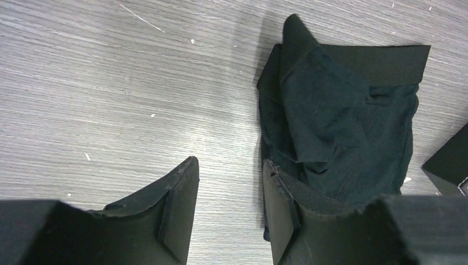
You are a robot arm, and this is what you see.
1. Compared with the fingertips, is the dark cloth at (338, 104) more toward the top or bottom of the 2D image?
Top.
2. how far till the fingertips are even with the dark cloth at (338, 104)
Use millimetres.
Around 79 mm.
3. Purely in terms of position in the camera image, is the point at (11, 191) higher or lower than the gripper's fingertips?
Lower.
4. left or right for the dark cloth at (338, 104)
Right.
